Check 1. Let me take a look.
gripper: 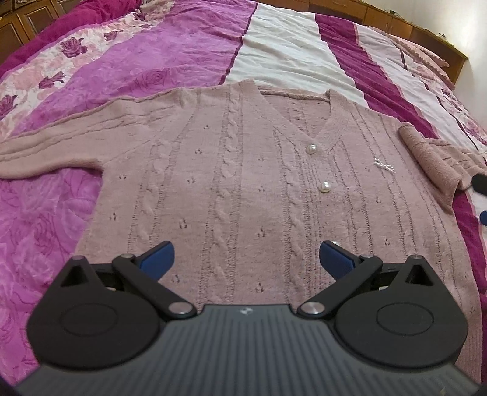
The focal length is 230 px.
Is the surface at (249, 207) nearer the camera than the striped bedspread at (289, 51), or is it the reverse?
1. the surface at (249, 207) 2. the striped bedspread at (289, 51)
1.
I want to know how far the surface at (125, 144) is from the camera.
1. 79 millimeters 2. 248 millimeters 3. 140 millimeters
2.
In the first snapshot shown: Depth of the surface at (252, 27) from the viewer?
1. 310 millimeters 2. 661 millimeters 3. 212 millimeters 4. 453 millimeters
2.
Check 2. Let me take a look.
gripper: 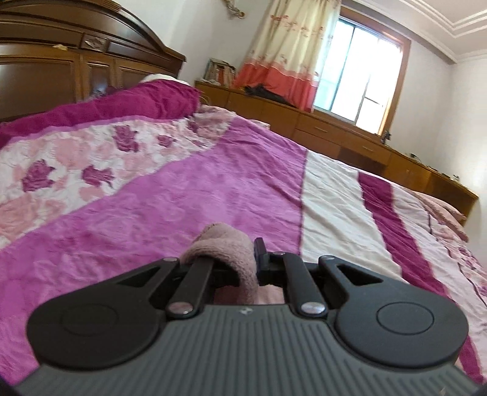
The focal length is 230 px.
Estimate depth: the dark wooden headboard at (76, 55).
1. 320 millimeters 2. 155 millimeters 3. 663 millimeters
3.
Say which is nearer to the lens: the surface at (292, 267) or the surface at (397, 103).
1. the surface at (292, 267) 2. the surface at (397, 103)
1.
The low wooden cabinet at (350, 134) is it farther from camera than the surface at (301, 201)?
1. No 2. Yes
2.
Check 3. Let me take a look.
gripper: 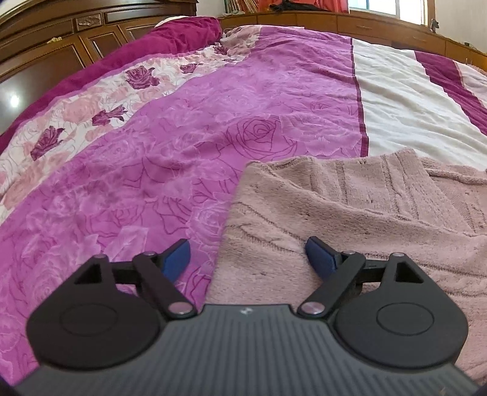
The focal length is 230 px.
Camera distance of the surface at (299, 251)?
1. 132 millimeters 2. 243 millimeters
1.
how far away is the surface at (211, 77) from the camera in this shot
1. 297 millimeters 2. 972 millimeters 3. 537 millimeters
3.
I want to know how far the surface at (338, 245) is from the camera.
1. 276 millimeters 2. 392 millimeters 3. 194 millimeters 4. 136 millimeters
4.
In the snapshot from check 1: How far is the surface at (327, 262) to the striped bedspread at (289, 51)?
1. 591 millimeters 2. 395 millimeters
1.
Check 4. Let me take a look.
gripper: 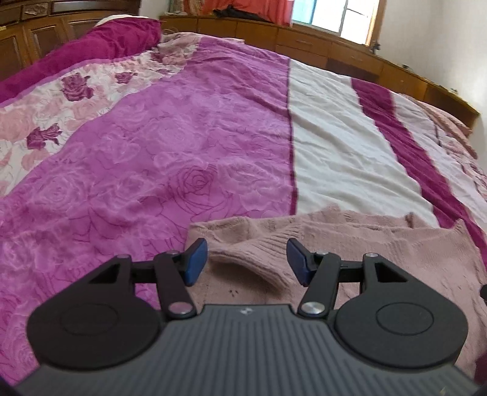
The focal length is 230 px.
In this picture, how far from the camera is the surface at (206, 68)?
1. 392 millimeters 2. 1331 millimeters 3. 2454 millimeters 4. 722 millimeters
4.
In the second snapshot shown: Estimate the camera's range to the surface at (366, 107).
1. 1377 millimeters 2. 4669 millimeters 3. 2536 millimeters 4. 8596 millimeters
3.
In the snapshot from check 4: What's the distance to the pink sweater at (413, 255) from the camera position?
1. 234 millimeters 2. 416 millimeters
1.
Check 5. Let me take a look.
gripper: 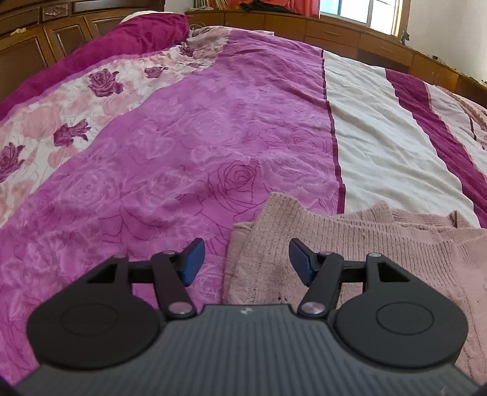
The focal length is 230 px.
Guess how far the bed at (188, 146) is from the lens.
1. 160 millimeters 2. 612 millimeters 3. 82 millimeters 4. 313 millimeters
4.
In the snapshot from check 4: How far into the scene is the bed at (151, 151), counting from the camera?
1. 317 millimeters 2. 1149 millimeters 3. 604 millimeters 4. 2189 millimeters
1.
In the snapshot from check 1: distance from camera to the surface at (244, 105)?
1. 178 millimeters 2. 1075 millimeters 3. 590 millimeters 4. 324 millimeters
4.
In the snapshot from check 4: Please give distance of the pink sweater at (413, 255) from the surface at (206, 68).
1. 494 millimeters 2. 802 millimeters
2.
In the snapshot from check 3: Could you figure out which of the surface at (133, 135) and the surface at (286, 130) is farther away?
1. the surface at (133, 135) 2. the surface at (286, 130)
1.
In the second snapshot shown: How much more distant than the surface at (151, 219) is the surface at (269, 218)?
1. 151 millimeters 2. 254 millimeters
1.
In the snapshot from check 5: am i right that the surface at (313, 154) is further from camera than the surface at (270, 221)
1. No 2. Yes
2.
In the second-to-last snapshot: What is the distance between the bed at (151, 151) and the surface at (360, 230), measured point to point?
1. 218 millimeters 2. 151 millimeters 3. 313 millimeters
3.
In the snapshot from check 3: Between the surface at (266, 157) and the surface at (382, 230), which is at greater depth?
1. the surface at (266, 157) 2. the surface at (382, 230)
1.
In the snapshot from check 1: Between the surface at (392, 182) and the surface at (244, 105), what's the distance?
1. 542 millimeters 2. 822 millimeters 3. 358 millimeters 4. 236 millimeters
4.
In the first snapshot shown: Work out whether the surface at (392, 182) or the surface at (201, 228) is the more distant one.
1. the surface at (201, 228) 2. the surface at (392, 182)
2.
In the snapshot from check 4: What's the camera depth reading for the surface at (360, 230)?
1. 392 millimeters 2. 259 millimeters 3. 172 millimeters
2.
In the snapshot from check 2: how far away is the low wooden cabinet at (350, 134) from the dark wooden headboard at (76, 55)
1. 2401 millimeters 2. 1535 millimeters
1.
